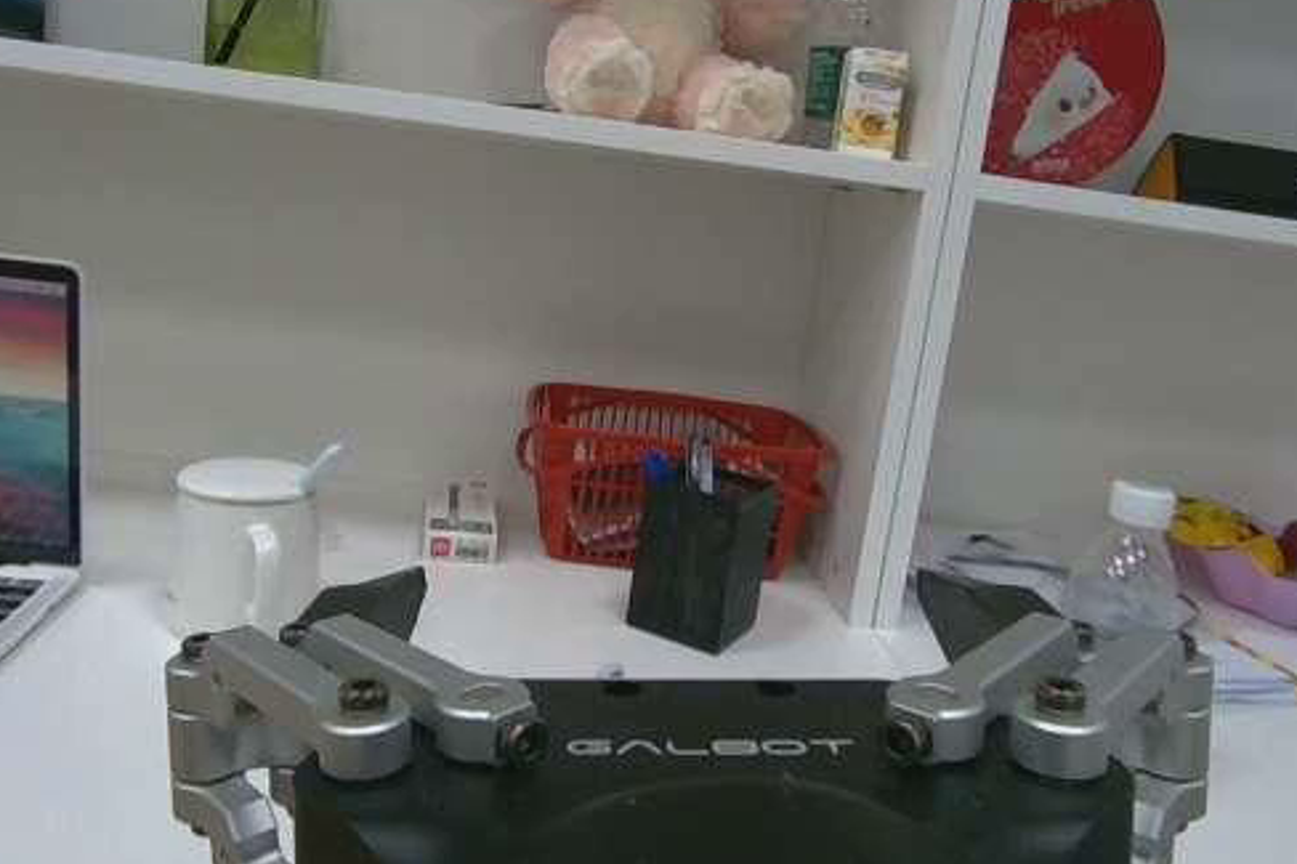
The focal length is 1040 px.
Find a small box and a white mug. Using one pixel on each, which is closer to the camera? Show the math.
Small box: at (461, 522), depth: about 83.2 cm
White mug: at (248, 548), depth: about 60.9 cm
Comparison: 60.9 < 83.2
Answer: white mug
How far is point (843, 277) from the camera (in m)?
0.899
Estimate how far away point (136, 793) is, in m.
0.471
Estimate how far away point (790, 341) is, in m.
0.986
